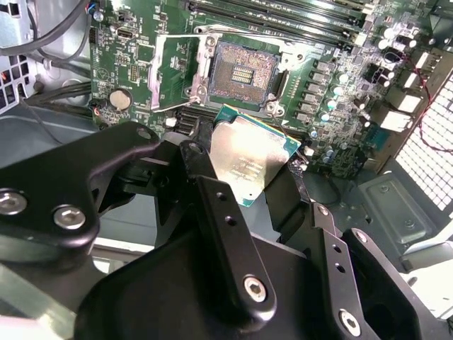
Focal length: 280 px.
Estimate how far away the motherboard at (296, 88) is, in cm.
26.7
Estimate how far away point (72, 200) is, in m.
0.067
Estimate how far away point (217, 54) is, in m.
0.254
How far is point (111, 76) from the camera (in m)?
0.271
